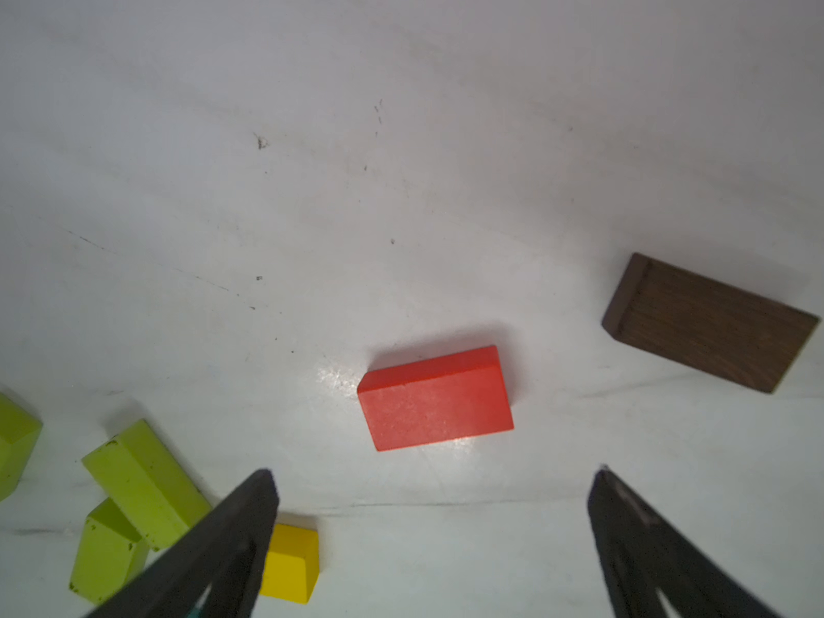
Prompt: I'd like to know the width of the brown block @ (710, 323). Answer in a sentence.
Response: To fit around the brown block @ (710, 323), the fingers should spread 2.9 centimeters.

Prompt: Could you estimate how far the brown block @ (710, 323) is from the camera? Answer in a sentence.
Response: The distance from the camera to the brown block @ (710, 323) is 12.0 centimeters.

